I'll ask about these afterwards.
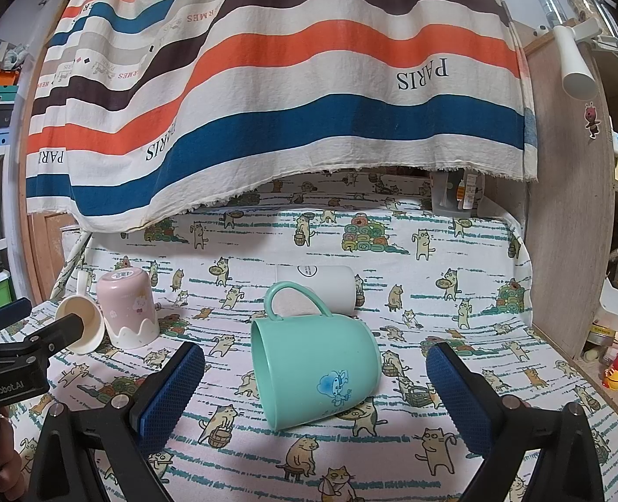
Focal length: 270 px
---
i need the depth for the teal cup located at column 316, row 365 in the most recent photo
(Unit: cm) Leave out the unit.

16.7

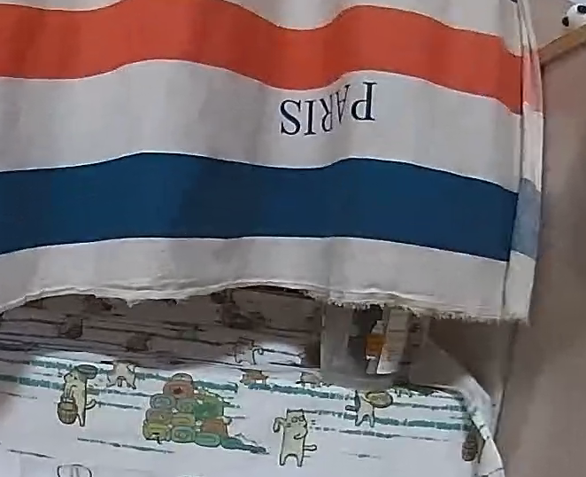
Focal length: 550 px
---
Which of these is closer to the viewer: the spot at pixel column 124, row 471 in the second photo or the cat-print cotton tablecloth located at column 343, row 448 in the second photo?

spot at pixel column 124, row 471 in the second photo

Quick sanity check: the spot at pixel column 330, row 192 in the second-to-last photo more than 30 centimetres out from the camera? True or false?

true

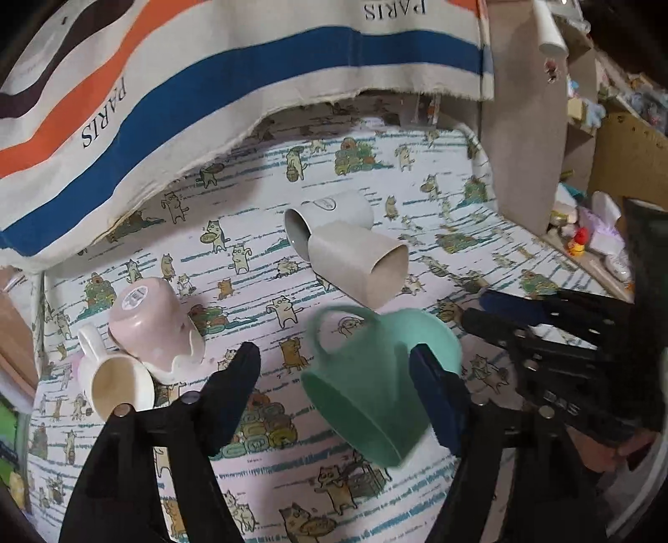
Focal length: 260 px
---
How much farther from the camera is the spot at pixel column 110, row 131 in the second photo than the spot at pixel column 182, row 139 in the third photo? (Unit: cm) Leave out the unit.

20.5

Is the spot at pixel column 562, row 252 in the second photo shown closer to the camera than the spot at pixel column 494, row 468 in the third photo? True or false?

false

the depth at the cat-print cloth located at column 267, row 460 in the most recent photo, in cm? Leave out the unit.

16.3

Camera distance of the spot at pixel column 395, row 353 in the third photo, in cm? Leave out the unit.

13.8

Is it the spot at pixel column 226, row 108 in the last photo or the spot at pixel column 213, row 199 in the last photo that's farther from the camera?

spot at pixel column 213, row 199 in the last photo

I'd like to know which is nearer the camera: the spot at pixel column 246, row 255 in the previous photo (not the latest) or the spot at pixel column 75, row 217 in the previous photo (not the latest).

spot at pixel column 75, row 217 in the previous photo (not the latest)

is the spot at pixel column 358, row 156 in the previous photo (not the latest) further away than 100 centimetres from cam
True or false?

false

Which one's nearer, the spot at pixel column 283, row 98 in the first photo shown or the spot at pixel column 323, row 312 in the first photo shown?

spot at pixel column 323, row 312 in the first photo shown

